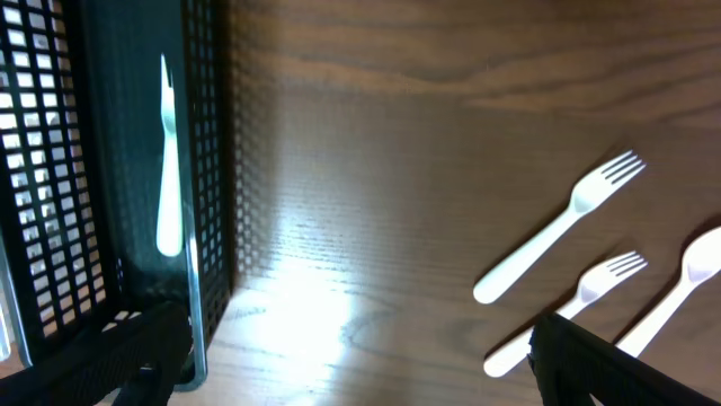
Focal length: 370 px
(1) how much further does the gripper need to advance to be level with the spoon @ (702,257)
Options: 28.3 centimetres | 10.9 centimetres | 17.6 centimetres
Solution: 17.6 centimetres
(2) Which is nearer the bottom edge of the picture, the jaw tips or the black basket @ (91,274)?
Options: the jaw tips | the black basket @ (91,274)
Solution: the jaw tips
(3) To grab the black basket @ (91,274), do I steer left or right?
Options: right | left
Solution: left
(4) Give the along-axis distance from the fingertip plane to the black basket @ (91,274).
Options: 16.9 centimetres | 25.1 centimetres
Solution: 16.9 centimetres
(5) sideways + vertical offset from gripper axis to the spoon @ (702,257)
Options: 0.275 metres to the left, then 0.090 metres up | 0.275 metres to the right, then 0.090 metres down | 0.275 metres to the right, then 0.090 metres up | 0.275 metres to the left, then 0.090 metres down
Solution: 0.275 metres to the right, then 0.090 metres down
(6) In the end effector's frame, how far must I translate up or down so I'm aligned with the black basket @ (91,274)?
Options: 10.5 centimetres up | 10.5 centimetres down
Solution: 10.5 centimetres down
